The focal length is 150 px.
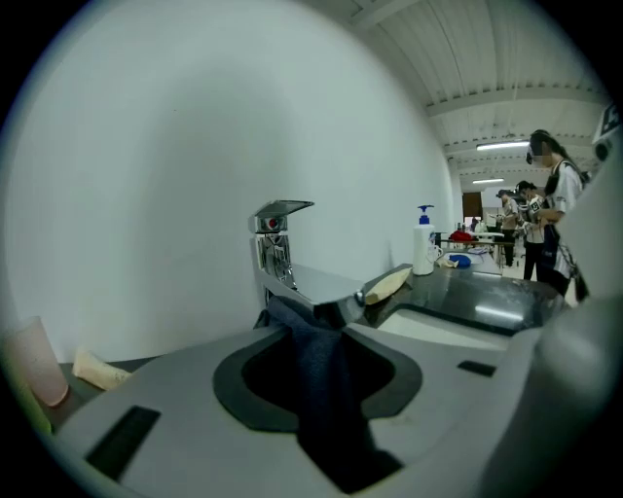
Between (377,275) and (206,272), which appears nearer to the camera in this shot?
(206,272)

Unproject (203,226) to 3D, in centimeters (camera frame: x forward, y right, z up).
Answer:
(18.5, -15.9, 3.6)

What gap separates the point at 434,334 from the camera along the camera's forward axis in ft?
0.59

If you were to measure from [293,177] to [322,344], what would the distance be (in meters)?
0.28

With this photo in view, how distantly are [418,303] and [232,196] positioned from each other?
14.97 inches

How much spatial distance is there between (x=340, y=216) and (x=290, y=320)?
0.30 metres

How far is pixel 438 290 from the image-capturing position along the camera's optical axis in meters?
0.27

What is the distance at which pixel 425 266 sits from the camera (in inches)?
14.15

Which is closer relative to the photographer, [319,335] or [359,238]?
[319,335]

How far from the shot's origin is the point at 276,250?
0.16m

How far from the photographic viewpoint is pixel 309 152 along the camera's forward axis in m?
0.29

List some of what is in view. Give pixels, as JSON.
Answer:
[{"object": "dark cloth", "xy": [325, 388]}, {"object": "faucet spout", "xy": [321, 288]}]

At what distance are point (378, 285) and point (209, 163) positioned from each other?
0.37 meters

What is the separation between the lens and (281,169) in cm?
25.3

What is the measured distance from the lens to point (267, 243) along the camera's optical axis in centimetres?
15.3

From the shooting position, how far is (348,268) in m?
0.38

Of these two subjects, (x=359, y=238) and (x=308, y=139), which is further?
(x=359, y=238)

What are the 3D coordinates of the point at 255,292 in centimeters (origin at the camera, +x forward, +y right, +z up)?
(23.7, -9.8, -7.2)
